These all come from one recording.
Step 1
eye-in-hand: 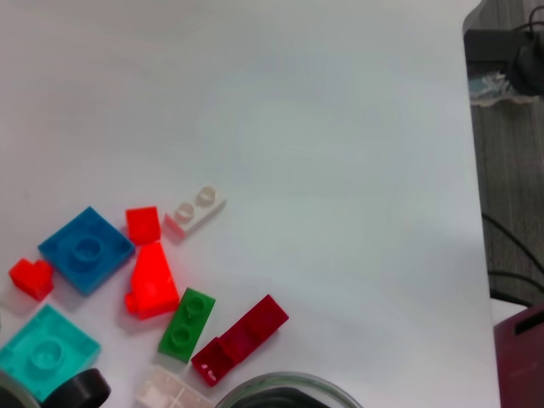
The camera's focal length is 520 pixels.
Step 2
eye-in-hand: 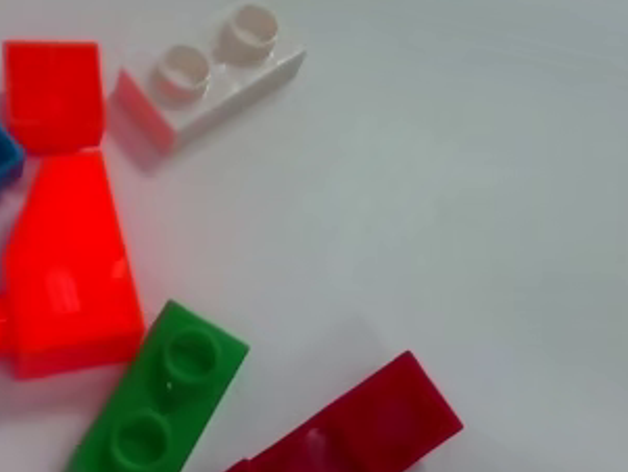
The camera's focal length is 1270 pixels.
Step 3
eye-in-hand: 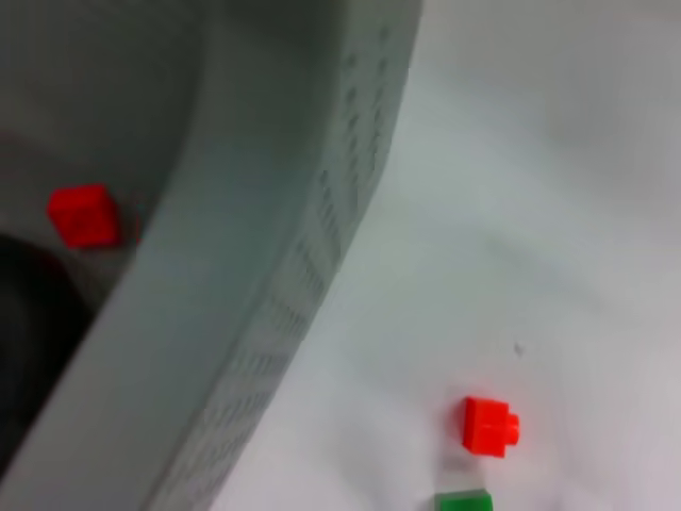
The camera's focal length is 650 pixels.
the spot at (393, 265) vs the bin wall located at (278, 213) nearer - The bin wall located at (278, 213)
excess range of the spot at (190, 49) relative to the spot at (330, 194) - 4 inches
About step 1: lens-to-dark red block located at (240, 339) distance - 10 inches
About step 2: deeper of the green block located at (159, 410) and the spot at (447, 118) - The spot at (447, 118)
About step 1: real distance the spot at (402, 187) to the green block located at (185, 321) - 6 inches
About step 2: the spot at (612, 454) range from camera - 9 inches
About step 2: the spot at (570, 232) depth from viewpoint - 9 inches
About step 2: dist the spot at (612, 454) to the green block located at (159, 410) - 3 inches
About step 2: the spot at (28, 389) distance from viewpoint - 8 inches
